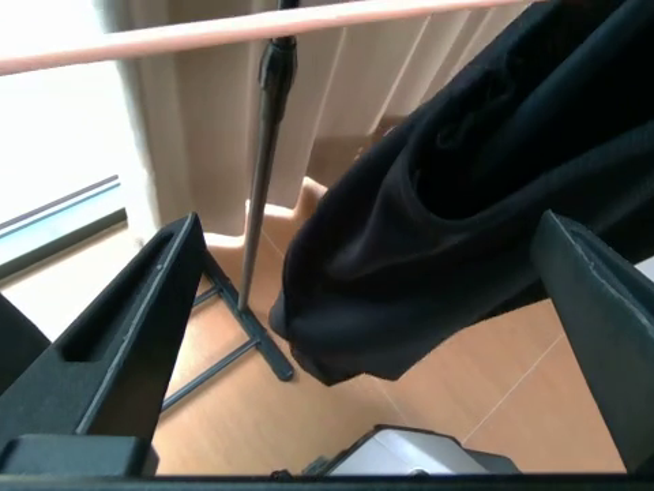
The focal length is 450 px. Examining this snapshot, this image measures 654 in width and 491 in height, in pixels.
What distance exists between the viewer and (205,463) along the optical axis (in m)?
0.946

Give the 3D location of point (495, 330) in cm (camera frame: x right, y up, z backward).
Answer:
(49.2, -25.0, -126.7)

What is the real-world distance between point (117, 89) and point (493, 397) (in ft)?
3.692

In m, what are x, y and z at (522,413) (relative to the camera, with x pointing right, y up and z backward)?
(0.529, -0.457, -1.165)

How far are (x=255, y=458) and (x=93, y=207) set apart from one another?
0.723 metres

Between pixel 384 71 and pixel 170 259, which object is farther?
pixel 384 71

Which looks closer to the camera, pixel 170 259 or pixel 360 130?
pixel 170 259

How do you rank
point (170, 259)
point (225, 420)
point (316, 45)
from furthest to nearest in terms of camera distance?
point (225, 420) > point (316, 45) > point (170, 259)

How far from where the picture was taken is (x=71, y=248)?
3.657 feet

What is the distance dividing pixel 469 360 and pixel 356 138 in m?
0.682

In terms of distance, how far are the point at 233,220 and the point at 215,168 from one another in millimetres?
233

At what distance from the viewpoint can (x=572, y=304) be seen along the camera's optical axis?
4.73 inches

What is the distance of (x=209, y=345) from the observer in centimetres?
106.6

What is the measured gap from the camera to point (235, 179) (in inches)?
37.60

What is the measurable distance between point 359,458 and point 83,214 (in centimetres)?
86.4

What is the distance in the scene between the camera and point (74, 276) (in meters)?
1.086

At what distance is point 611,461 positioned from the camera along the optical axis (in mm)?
1147

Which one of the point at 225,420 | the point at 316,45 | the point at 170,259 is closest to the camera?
the point at 170,259

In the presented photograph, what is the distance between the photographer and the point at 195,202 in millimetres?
981

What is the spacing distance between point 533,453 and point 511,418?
0.323 ft

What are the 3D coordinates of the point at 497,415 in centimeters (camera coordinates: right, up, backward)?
(45.5, -45.3, -115.0)

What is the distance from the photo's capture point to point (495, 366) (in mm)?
1215

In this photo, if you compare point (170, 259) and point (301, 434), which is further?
point (301, 434)
